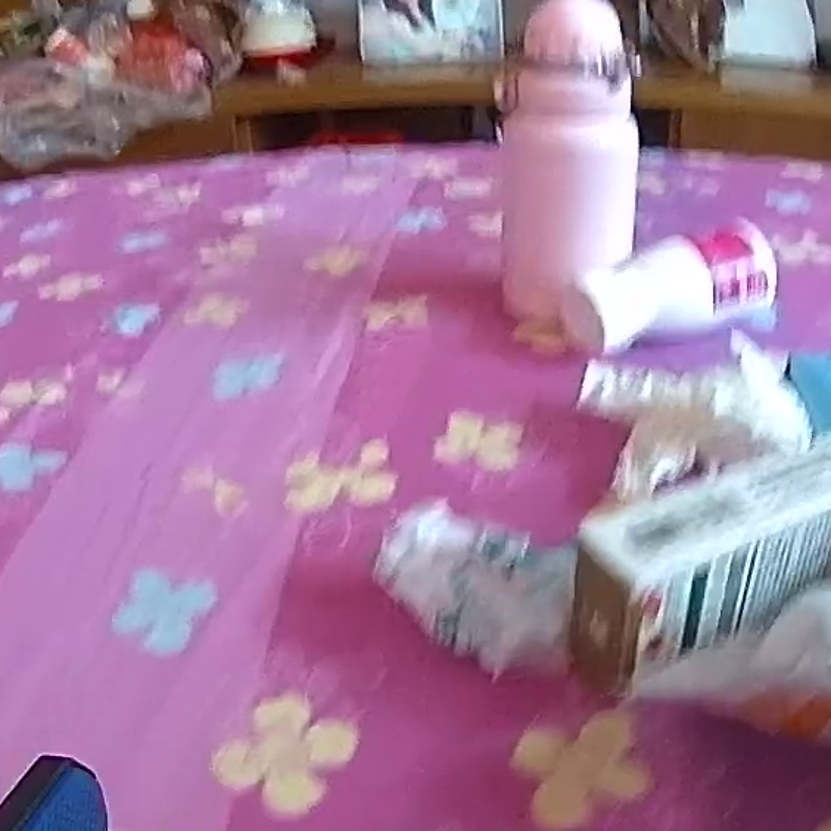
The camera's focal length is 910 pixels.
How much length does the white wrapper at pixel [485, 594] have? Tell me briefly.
6.1cm end to end.
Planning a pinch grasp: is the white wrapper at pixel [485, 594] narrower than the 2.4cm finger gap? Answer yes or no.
no
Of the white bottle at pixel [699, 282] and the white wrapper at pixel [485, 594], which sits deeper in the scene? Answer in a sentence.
The farther one is the white bottle.
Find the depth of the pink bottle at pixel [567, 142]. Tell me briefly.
Around 40.3cm.
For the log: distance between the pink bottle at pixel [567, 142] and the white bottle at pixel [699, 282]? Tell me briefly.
9.3cm or so.
